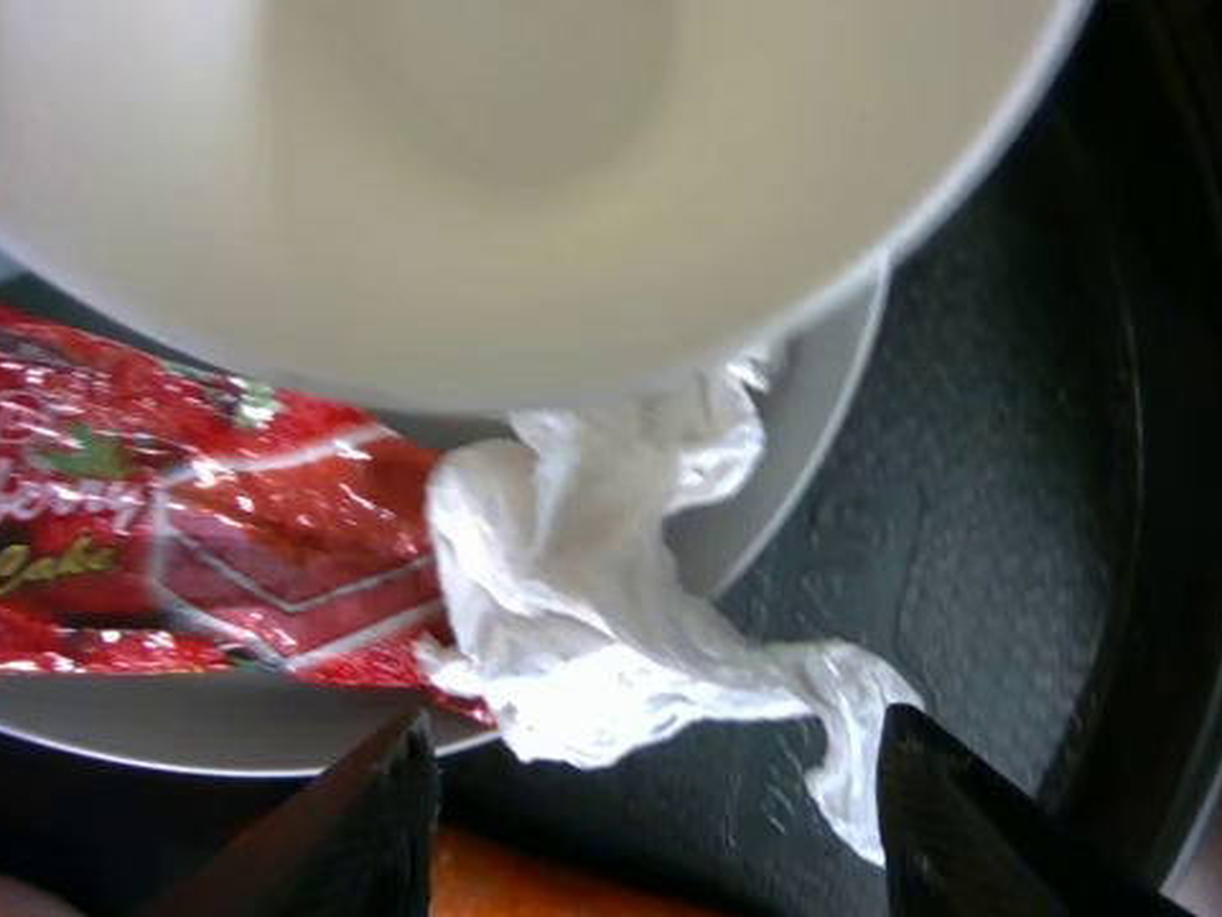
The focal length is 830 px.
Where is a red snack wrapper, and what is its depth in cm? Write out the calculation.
Position in the image: (80, 538)
Endpoints: (141, 671), (147, 353)
Size in pixels = √((147 − 141)² + (671 − 353)²) = 318 px
True size ≈ 4.9 cm
Distance from the camera = focal length × true size / size in pixels = 830 × 4.9 / 318 = 12.8 cm
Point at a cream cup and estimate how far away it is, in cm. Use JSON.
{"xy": [614, 154], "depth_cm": 12.7}
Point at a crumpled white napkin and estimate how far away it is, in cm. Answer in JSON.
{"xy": [614, 612], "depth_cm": 11.4}
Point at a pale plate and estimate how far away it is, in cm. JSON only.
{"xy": [803, 421], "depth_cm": 13.8}
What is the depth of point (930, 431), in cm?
15.2
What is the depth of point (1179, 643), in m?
0.16
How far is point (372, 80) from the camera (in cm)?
12.2
